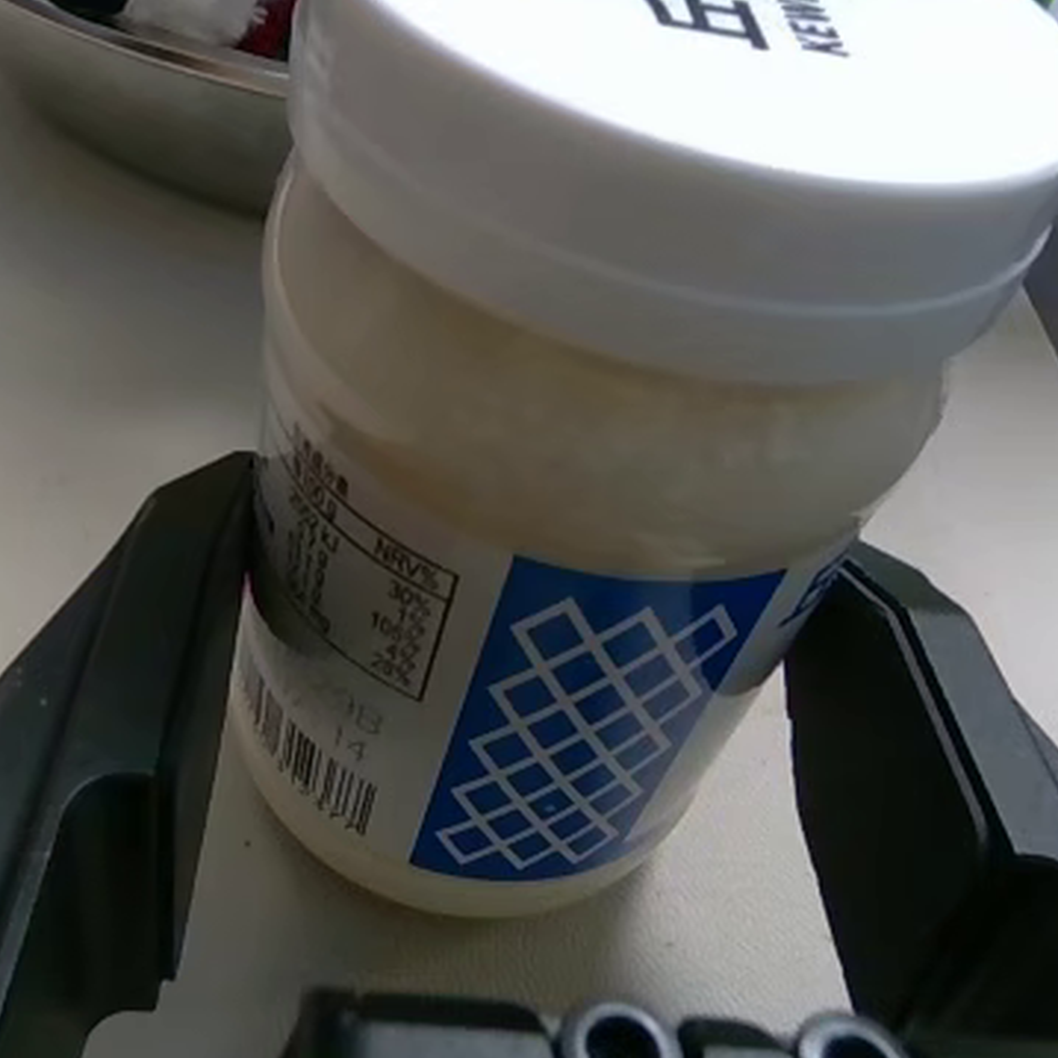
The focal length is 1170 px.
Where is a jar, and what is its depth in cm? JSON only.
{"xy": [682, 154], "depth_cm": 6.0}
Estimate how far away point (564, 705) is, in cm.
8.9
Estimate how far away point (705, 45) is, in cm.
7.0
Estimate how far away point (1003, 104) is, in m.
0.071
